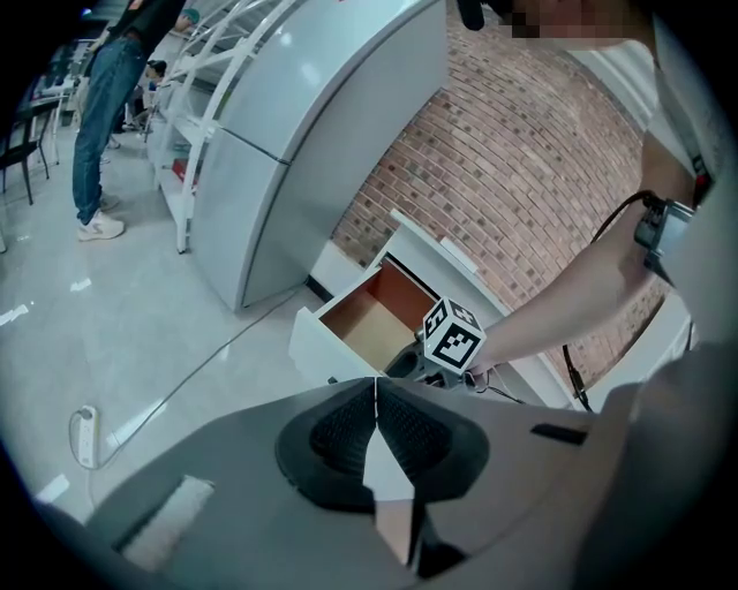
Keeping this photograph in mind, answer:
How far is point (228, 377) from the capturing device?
52.4 centimetres

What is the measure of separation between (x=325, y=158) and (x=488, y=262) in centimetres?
89.8

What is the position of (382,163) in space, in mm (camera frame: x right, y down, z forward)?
(51, -727, 840)

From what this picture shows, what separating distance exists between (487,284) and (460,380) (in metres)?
0.835

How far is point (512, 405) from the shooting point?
0.175 ft

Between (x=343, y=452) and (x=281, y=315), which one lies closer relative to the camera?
(x=343, y=452)

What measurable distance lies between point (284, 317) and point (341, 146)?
0.846 m

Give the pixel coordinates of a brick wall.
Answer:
(542, 150)

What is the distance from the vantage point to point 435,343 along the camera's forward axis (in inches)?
8.26

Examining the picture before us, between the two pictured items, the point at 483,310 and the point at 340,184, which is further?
the point at 340,184

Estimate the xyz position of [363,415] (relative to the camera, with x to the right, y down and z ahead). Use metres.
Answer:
(-0.005, 0.071, 0.089)

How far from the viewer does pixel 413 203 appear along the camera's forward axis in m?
0.864

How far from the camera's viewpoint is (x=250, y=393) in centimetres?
54.2

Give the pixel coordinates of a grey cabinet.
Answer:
[311, 126]

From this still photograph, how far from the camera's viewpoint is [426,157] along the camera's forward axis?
0.762m

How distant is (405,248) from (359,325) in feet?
0.742

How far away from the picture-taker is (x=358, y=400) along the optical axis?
3.25 inches

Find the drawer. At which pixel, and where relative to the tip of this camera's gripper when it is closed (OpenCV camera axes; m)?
(367,318), offset (-0.024, 0.017, 0.365)

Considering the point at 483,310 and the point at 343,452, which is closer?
the point at 343,452

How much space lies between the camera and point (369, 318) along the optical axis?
47.9 cm
